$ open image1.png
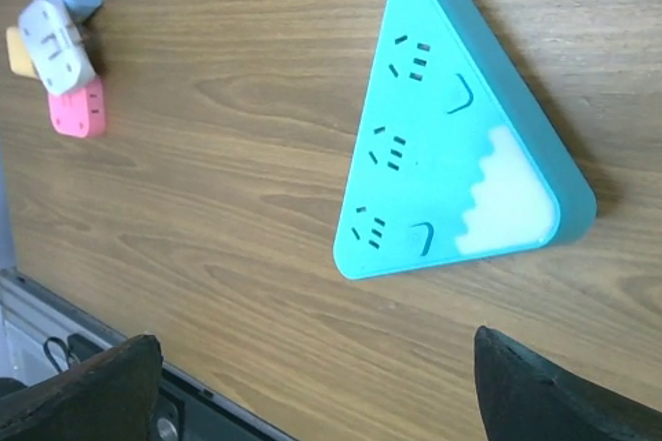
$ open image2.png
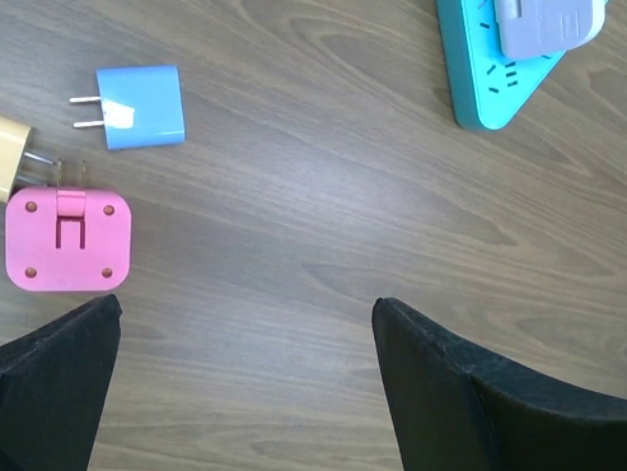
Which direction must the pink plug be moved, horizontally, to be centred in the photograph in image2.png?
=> right
